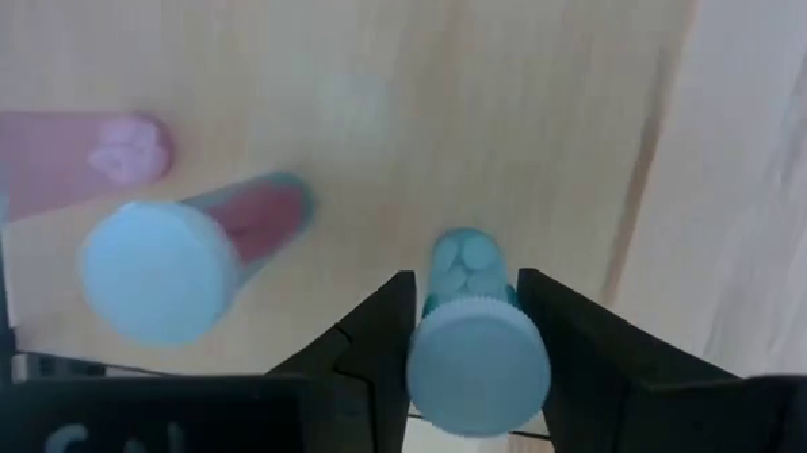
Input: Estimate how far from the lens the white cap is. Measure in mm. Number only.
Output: 75
